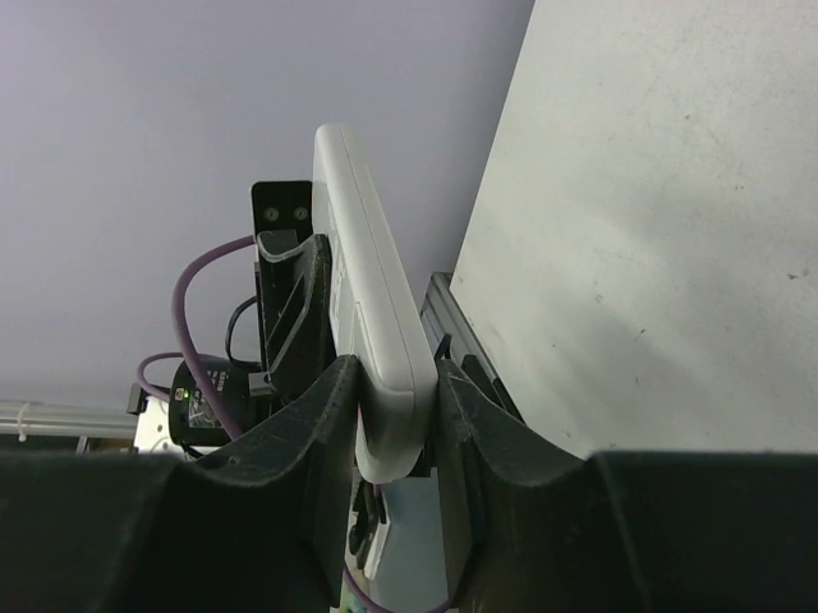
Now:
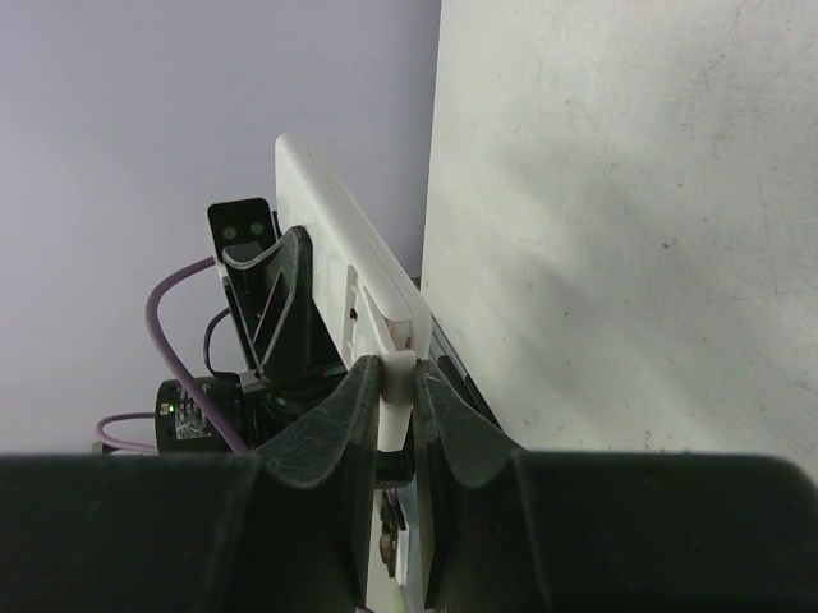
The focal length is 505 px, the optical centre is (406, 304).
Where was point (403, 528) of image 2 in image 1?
[383, 521]
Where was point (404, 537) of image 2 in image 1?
[383, 530]
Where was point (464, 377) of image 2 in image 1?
[492, 379]
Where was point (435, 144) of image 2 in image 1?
[499, 142]
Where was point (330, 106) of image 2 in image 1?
[399, 83]
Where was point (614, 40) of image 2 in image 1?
[763, 60]
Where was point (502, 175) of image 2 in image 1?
[584, 182]
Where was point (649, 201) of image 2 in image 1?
[779, 229]
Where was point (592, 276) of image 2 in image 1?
[685, 297]
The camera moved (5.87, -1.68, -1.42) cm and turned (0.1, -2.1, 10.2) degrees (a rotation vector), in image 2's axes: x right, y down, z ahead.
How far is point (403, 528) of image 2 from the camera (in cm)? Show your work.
In image 1: (383, 521)
Lens distortion: small
Corrected for the turn = (383, 521) rotated by (-0.1, 2.1, -10.2) degrees = (440, 521)
Shift in x = 440 − 403 = 37 px
Pixels from centre = 440 − 406 = 34 px
Depth = (focal length × move right − pixels from centre × move ahead) / shift = (505 × 5.87 − 34 × (-1.42)) / 37 = (2964.35 − (-48.28)) / 37 = 3012.63 / 37 = 81.4 cm
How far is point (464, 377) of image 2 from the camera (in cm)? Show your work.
In image 1: (492, 379)
Lens distortion: small
Corrected for the turn = (492, 379) rotated by (-0.1, 2.1, -10.2) degrees = (523, 362)
Shift in x = 523 − 464 = 59 px
Pixels from centre = 523 − 406 = 117 px
Depth = (focal length × move right − pixels from centre × move ahead) / shift = (505 × 5.87 − 117 × (-1.42)) / 59 = (2964.35 − (-166.14)) / 59 = 3130.49 / 59 = 53.1 cm
